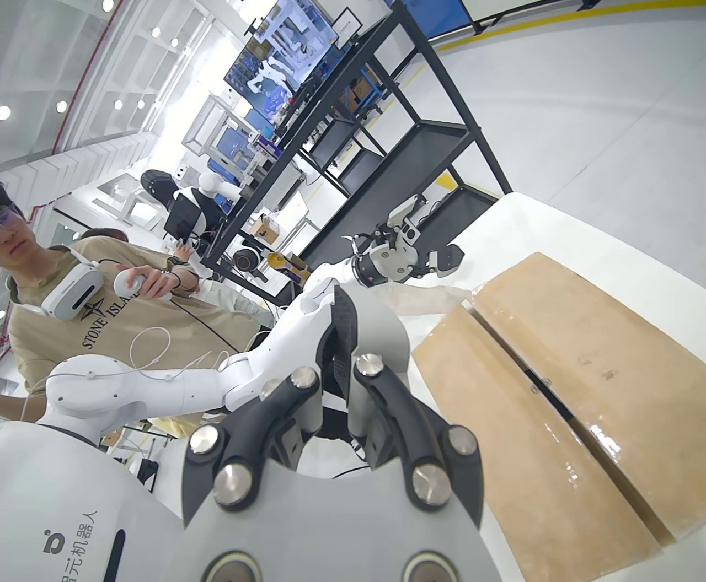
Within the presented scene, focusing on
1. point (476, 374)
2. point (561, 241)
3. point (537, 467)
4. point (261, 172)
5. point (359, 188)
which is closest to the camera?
point (537, 467)

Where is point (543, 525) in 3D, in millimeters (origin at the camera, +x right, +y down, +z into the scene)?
(185, 216, 231)

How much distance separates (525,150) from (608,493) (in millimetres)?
1643

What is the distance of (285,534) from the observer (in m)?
0.053

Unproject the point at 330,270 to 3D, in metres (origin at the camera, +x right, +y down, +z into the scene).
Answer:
(-0.030, -0.037, 0.490)

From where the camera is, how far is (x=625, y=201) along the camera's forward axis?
92.4cm

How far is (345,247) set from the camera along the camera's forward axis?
0.898 metres

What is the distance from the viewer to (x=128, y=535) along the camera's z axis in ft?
0.973

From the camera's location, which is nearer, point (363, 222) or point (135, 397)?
point (135, 397)

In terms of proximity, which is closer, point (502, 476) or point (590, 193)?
point (502, 476)

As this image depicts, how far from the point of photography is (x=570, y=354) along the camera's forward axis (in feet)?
0.901

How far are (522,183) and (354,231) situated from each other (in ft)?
3.244

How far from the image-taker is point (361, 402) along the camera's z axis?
8.2 centimetres

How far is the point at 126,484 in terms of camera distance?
327 millimetres

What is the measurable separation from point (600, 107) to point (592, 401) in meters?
1.737

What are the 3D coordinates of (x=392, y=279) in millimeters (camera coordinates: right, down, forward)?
(78, -19, 454)

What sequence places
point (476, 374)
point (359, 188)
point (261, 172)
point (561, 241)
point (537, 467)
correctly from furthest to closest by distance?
point (359, 188) > point (261, 172) > point (561, 241) > point (476, 374) > point (537, 467)

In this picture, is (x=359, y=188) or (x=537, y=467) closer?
(x=537, y=467)

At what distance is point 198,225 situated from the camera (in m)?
1.399

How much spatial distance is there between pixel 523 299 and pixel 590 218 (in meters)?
1.027

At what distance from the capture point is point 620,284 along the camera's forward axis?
0.399 m

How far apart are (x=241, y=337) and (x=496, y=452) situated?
74.0cm

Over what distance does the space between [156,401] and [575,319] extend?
2.096ft
